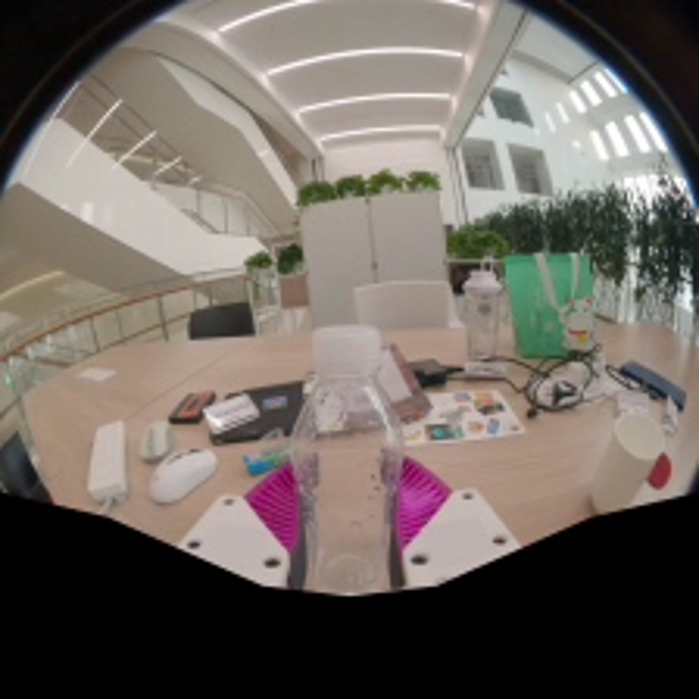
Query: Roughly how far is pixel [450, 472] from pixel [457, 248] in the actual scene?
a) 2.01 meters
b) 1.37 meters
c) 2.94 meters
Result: c
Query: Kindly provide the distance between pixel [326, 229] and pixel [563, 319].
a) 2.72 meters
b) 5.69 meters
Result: a
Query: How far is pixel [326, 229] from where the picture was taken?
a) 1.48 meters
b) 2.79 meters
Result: b
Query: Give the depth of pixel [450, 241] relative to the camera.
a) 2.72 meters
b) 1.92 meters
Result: a
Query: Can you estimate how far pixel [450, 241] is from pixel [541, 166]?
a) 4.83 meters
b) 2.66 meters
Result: a
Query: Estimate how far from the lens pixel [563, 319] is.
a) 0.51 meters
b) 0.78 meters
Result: a
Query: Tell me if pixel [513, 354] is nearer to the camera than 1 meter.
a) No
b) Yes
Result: b
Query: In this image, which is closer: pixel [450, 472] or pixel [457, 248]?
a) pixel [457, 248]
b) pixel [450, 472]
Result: b
